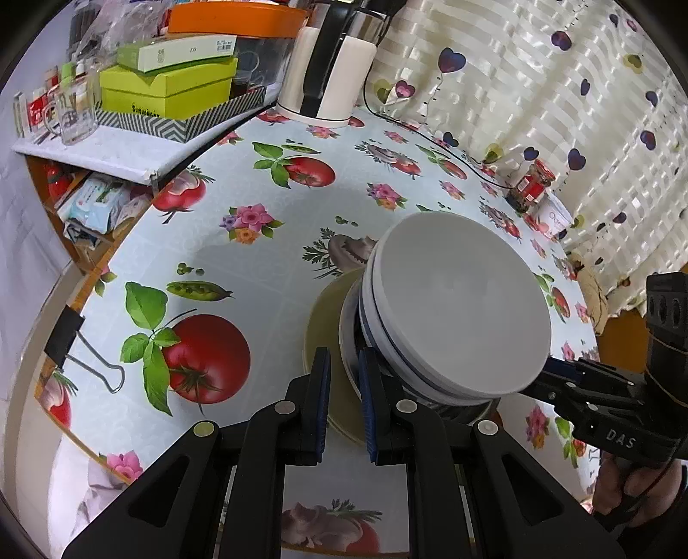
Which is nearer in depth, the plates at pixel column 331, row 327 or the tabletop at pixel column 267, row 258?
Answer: The plates is nearer.
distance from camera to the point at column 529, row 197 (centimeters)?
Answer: I'd estimate 47.3 cm.
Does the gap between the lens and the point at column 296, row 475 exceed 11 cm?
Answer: yes
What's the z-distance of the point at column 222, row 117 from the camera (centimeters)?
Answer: Roughly 32.7 cm.
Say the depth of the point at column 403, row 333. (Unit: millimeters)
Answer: Depth: 101 mm.
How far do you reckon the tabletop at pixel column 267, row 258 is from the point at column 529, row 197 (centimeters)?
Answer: I'd say 58.9 cm.
